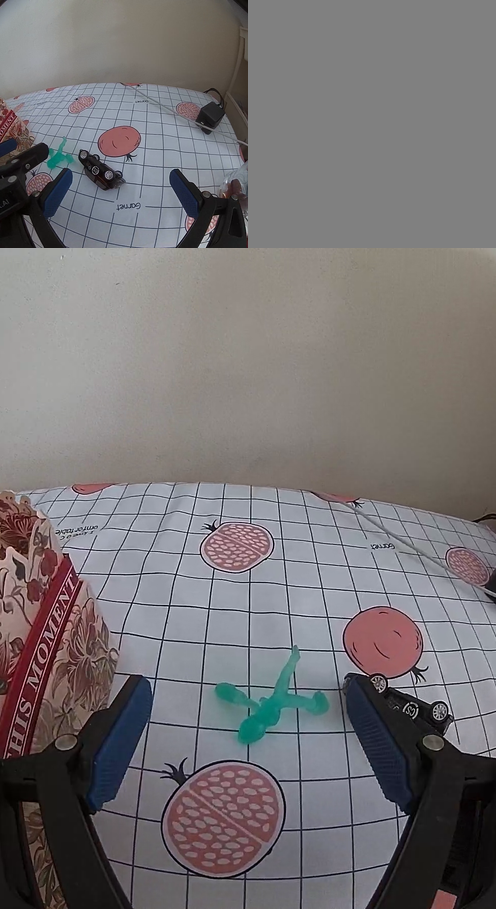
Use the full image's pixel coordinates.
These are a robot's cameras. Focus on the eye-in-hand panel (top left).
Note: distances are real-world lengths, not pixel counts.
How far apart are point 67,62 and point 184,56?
1.308 ft

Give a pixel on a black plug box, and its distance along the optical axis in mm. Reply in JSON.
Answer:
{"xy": [210, 118], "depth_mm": 170}

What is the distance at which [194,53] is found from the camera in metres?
0.265

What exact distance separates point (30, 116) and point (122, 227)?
35.7 centimetres

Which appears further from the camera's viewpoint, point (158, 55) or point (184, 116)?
point (158, 55)

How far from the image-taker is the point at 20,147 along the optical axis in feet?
0.522

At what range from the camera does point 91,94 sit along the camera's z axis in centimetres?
30.2

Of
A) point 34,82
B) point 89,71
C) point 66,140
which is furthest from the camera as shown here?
point 34,82

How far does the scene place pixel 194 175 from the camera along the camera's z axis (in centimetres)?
13.9

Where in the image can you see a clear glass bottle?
(247, 183)

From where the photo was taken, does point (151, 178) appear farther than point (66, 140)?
No

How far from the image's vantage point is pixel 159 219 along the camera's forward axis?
10.3 centimetres

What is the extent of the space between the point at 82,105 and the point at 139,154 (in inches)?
7.12

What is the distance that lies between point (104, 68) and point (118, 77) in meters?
0.059

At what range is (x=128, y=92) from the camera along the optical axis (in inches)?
11.47

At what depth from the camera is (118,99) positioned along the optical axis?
0.274 meters

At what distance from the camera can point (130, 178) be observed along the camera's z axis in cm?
14.6

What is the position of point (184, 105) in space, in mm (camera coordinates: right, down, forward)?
(142, -46, 250)

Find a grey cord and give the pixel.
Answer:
(159, 103)

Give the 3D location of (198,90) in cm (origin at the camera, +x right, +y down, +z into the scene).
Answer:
(26.6, -12.7, 34.9)
